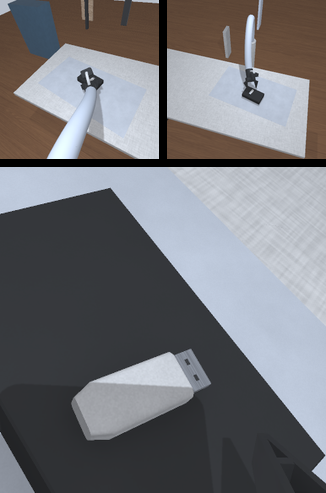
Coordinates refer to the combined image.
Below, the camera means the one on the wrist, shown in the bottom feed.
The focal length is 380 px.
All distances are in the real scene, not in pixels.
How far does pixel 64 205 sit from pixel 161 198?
0.297ft

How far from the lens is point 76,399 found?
0.356ft

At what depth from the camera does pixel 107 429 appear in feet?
0.35

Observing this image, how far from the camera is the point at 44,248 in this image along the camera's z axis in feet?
0.46

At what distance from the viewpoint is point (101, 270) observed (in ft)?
0.48

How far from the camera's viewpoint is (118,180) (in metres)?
0.23

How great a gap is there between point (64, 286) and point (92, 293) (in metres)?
0.01

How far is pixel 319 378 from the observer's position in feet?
0.66

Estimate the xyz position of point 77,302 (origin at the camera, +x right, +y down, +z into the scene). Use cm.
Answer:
(-3.1, -1.0, 13.4)

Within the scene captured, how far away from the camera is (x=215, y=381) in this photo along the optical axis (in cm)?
13.8

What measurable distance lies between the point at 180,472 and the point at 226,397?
0.03 metres

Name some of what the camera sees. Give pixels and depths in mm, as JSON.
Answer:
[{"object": "box", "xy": [81, 325], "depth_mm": 131}, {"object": "plug", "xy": [138, 394], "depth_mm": 114}]

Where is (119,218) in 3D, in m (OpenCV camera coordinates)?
(-0.019, -0.048, 0.162)

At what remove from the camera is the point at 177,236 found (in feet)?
0.72
